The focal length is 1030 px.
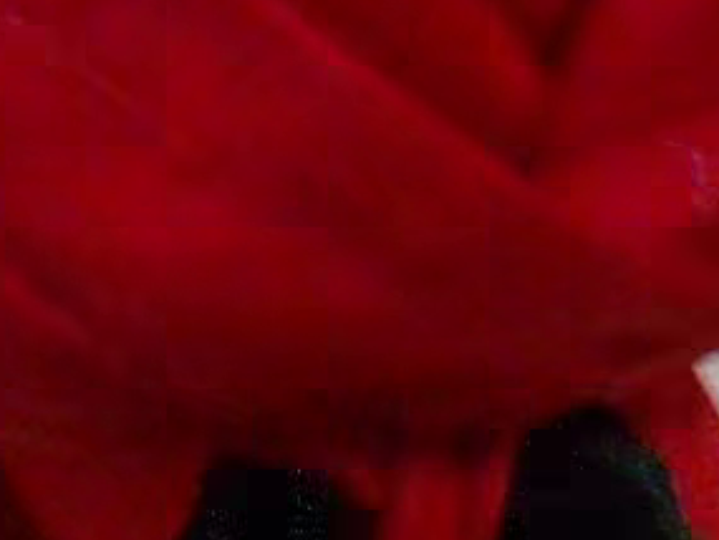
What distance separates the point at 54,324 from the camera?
65 millimetres

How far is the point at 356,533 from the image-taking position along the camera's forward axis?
0.230 feet

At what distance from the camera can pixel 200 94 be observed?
0.063 meters

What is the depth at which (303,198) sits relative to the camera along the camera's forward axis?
2.48 inches

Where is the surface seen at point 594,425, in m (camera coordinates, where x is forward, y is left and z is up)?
(0.072, -0.017, -0.011)

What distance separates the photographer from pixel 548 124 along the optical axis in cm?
7.4

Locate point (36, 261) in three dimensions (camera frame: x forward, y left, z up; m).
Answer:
(0.064, 0.021, 0.001)

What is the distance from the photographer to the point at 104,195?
0.063m

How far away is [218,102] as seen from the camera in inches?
2.46

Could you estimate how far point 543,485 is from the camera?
68mm

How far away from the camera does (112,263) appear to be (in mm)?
64

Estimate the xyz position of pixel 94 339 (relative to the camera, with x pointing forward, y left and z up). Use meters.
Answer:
(0.066, 0.018, -0.005)
